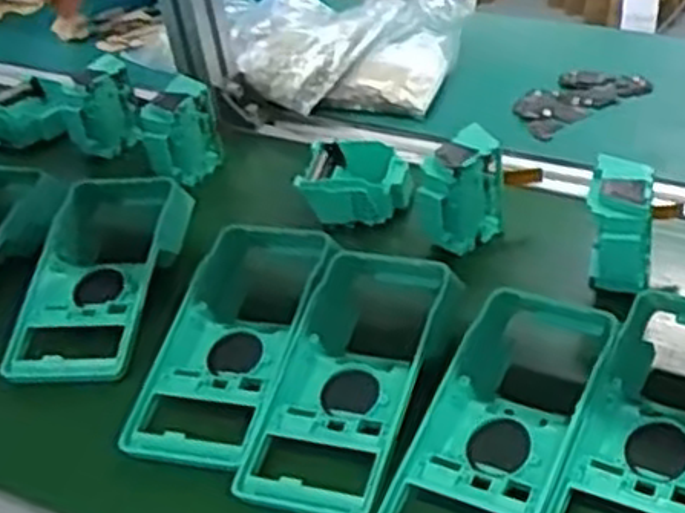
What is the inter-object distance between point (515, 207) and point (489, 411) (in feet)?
0.726

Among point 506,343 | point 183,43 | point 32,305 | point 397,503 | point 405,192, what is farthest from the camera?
point 183,43

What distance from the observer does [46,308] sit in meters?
0.693

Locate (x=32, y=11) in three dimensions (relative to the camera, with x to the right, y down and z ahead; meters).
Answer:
(-0.400, -0.323, 1.321)

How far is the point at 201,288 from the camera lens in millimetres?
667

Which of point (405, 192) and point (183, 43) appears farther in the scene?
point (183, 43)

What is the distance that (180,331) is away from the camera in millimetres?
630

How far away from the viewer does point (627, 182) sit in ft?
2.043

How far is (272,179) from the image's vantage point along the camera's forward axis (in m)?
0.960

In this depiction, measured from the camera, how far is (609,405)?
514 millimetres

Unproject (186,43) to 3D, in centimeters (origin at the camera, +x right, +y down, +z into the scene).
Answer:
(-13.8, -19.2, 89.0)

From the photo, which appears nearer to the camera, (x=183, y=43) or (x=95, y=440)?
(x=95, y=440)

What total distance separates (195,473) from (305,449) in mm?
95

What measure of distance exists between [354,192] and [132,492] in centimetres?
26.6

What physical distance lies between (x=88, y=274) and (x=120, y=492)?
0.569ft

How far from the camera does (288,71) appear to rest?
91.2 cm

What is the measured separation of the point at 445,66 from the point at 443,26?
0.055 metres

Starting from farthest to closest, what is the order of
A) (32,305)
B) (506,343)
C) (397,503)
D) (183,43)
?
(183,43) > (32,305) > (506,343) > (397,503)

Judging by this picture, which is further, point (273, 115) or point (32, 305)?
point (273, 115)

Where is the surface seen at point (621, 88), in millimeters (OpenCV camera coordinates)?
(264, -160, 887)

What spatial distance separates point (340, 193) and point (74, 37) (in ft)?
2.048

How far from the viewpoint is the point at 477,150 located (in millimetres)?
684

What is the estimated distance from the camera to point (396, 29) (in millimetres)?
966
